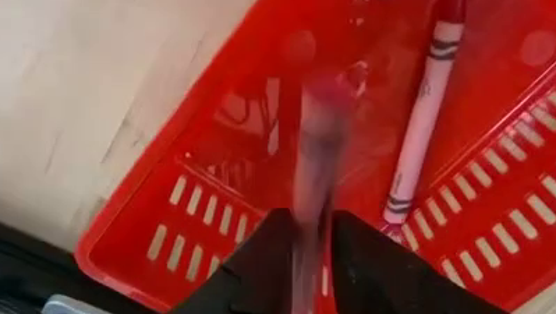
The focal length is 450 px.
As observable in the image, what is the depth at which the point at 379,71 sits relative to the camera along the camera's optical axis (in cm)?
15.5

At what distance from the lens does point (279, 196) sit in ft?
0.58

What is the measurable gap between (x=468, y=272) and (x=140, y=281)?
0.338 ft

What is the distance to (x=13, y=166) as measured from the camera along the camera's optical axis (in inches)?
6.77

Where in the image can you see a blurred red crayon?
[315,161]

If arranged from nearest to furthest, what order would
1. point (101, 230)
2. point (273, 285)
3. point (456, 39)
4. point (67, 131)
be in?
point (273, 285) → point (101, 230) → point (456, 39) → point (67, 131)

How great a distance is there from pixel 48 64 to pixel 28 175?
0.05m

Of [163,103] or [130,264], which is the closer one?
[130,264]

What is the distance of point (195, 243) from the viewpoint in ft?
0.51

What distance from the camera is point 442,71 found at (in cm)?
14.9

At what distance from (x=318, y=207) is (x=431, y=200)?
3.43 inches

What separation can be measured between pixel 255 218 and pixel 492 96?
0.10 metres

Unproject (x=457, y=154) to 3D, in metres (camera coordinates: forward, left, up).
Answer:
(0.170, -0.067, 0.001)

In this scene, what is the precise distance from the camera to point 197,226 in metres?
0.16

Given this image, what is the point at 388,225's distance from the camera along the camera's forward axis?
0.590 ft

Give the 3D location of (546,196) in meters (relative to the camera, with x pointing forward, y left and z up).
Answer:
(0.138, -0.082, -0.012)

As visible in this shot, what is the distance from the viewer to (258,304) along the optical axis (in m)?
0.06

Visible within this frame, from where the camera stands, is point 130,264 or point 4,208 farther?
point 4,208
